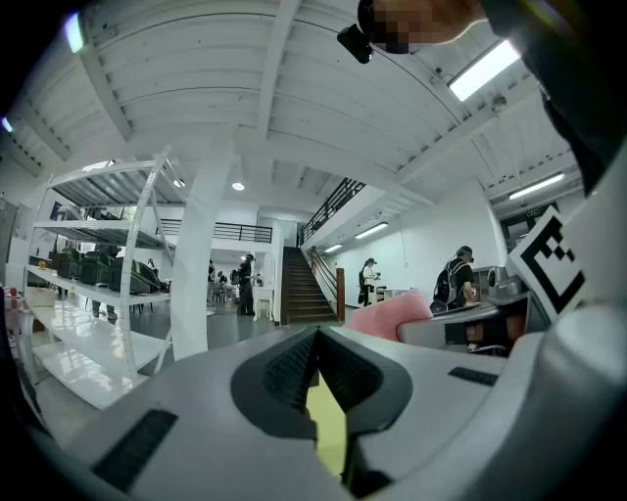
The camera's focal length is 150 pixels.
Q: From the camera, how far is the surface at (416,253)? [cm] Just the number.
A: 287.6
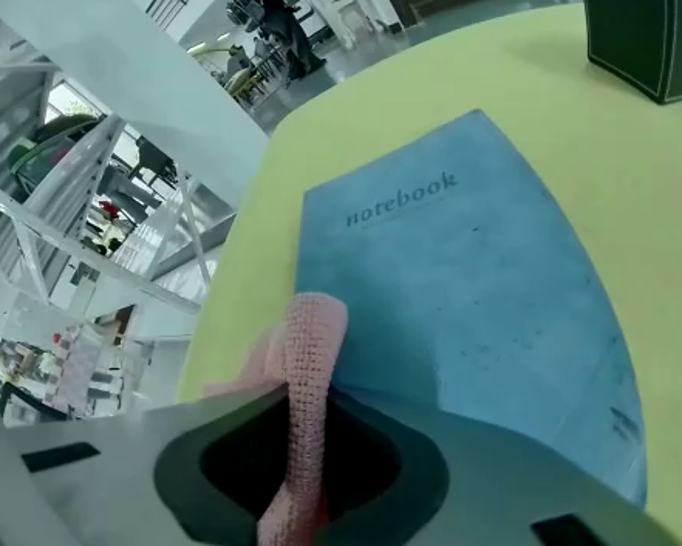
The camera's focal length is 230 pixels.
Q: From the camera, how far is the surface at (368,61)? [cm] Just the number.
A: 147.1
